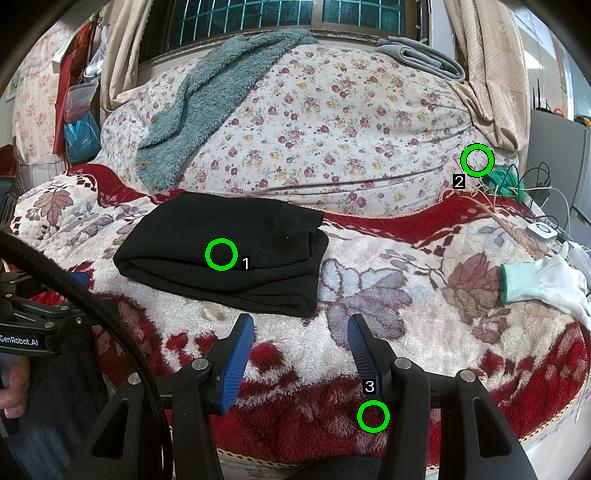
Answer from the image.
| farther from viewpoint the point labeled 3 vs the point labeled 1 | point labeled 1 |
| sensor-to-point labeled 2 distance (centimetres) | 46.6 |
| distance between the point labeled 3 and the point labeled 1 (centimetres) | 19.0 |
